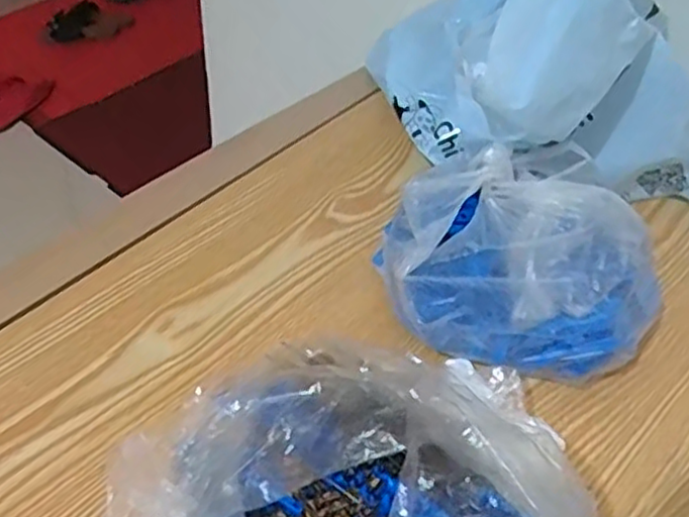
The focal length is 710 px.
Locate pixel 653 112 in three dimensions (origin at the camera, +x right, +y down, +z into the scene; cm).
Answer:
(25.3, -12.0, 58.0)

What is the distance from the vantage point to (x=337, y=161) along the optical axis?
662 millimetres

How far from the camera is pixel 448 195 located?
0.479 metres

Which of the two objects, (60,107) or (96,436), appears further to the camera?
(60,107)

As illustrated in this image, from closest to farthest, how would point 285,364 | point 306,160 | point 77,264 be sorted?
point 285,364, point 77,264, point 306,160

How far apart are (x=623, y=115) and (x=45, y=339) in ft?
1.576

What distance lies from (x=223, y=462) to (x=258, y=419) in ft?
0.098

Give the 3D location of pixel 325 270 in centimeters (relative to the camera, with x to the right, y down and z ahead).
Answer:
(-1.5, 0.9, 56.3)

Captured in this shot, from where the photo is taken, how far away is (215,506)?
0.379 metres

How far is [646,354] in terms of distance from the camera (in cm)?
52.5

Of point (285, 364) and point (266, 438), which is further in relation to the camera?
point (285, 364)

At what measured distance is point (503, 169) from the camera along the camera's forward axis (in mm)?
513

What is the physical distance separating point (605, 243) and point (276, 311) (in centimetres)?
24.1

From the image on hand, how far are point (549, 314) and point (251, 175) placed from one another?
300mm

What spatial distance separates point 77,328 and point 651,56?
1.581 ft

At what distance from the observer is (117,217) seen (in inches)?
23.71

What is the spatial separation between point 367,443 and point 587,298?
0.182m

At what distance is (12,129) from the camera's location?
6.483 ft

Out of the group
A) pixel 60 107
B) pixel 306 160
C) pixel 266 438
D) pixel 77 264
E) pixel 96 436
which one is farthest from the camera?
pixel 60 107

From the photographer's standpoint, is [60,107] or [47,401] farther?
[60,107]

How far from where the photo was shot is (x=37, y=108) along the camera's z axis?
2.039 metres

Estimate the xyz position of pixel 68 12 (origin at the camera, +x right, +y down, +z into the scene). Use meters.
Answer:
(-0.954, -0.849, 2.436)

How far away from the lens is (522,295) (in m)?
0.468
